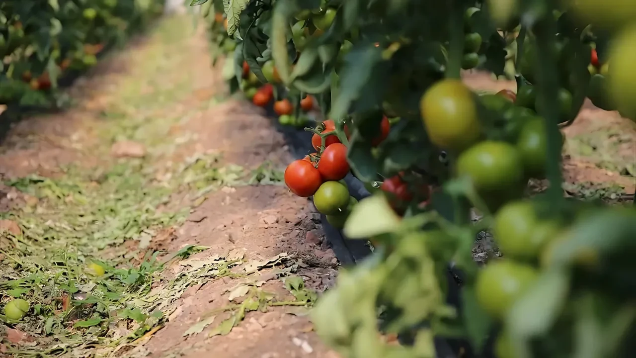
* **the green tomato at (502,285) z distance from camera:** 618 mm.
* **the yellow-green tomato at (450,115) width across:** 54 mm.
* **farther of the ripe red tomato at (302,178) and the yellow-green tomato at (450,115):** The ripe red tomato.
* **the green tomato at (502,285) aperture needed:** 58 mm.
